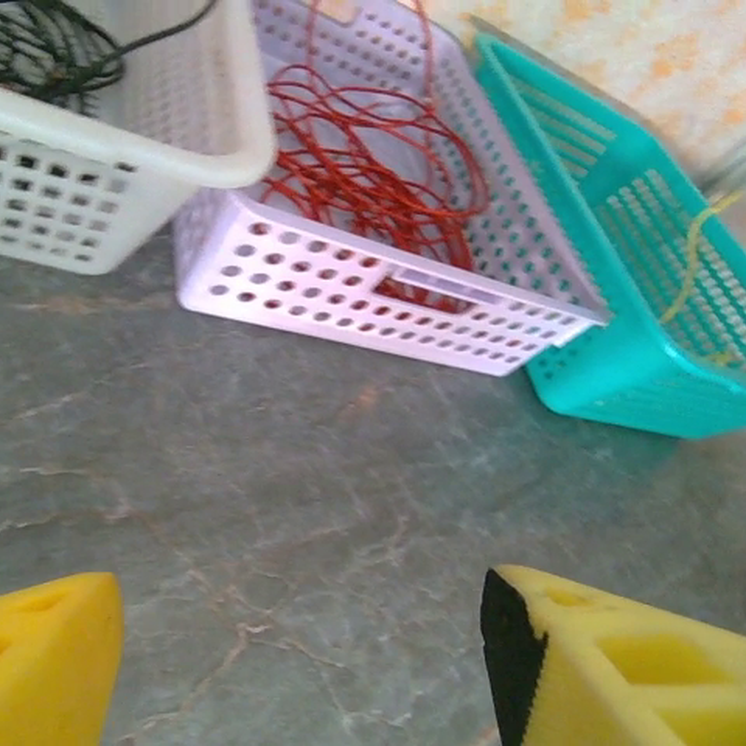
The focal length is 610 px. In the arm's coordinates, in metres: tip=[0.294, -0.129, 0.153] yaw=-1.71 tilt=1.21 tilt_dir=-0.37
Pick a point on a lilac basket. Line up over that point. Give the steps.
Lilac basket: at (425, 319)
Spot straight below the gripper: (68, 742)
Offset right in the picture ≈ 0.139 m
Offset up in the picture ≈ 0.213 m
Picture right, in the arm's axes = (cos(yaw), sin(yaw)) = (cos(-1.71), sin(-1.71)) = (-0.139, -0.990)
Picture up, in the arm's axes = (-sin(yaw), cos(yaw)) = (0.990, -0.139)
Move = offset right × picture right + offset up × picture up = 0.139 × (-0.139, -0.990) + 0.213 × (0.990, -0.139) = (0.192, -0.167) m
Goal = tip + move = (0.294, -0.129) + (0.192, -0.167) = (0.486, -0.296) m
Distance to move = √(0.192² + (-0.167)²) = 0.254 m
Lined up before moving (within 0.02 m)? 0.254 ≥ 0.02, so no
